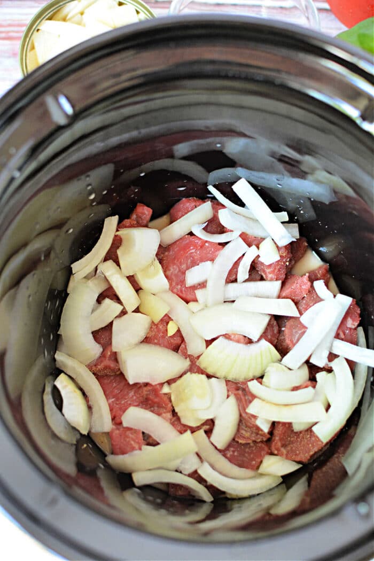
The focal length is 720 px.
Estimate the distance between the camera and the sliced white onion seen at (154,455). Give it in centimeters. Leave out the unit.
49.8

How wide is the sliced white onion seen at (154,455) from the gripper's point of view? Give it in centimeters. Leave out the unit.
1.4

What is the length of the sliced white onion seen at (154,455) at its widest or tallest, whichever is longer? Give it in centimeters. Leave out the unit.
6.0

